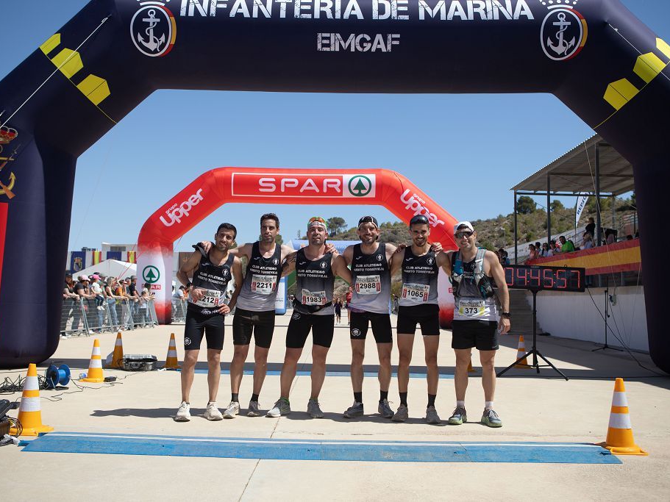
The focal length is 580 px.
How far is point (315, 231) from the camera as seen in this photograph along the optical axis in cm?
562

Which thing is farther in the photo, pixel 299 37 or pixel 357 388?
pixel 299 37

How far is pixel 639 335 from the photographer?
13312 millimetres

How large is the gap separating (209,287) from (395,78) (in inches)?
172

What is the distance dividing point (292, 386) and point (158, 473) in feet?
12.6

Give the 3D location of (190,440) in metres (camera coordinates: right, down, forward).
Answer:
(-1.15, 1.51, 4.56)

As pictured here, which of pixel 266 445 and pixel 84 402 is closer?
pixel 266 445

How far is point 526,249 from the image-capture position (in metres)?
29.8

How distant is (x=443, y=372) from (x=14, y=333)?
6.28m

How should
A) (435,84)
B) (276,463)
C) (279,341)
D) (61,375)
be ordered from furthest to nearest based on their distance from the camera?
1. (279,341)
2. (435,84)
3. (61,375)
4. (276,463)

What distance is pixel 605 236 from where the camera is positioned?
1625 centimetres

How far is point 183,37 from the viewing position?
7.85 meters

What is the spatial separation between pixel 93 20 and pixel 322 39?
3.18 metres

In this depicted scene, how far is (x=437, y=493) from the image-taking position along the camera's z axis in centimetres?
350

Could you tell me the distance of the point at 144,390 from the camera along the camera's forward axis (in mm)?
6938

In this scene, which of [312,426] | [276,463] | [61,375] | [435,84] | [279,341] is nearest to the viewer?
[276,463]

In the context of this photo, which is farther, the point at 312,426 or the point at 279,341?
the point at 279,341

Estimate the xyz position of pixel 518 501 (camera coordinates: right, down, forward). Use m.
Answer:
(1.07, 1.47, 3.38)

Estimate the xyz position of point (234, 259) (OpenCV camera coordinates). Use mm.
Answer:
(-1002, 88, 5701)

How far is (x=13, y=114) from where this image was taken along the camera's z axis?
794 cm

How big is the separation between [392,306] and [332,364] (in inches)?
1039

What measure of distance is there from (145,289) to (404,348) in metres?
14.6

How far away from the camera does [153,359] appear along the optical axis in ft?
28.8
